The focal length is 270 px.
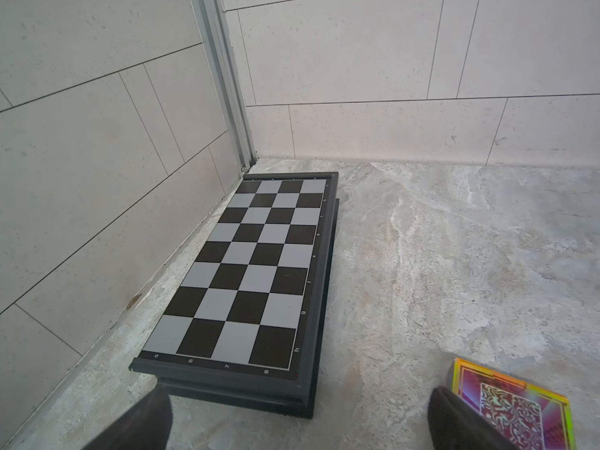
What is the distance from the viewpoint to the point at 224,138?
1.552ft

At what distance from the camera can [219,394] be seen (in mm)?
185

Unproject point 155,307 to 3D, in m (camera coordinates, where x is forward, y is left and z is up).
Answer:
(0.264, 0.141, -0.076)

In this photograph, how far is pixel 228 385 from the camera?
0.165m

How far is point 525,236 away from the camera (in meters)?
0.259

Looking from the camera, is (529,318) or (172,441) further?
(529,318)

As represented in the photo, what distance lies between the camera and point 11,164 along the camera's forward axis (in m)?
0.230

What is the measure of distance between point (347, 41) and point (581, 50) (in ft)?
0.850

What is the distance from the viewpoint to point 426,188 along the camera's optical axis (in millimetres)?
340

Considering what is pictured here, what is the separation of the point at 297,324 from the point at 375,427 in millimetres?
76

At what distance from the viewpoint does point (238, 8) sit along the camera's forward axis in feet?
1.296

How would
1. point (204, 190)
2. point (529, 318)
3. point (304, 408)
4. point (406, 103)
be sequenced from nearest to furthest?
point (304, 408), point (529, 318), point (406, 103), point (204, 190)

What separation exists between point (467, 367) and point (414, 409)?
1.67 inches

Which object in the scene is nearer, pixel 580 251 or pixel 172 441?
pixel 172 441

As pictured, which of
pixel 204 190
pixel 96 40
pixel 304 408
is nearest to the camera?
pixel 304 408

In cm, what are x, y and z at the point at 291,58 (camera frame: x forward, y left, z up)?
(40.7, 1.3, 22.8)

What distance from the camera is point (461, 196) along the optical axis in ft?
1.040

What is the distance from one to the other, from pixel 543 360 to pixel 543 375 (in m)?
0.011

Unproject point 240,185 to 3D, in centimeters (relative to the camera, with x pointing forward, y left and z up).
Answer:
(34.1, 7.4, 4.5)

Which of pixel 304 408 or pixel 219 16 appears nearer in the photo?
pixel 304 408

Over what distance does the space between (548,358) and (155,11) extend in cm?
50.0

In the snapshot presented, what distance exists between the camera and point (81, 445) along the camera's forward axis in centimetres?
18.2

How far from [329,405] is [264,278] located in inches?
3.91
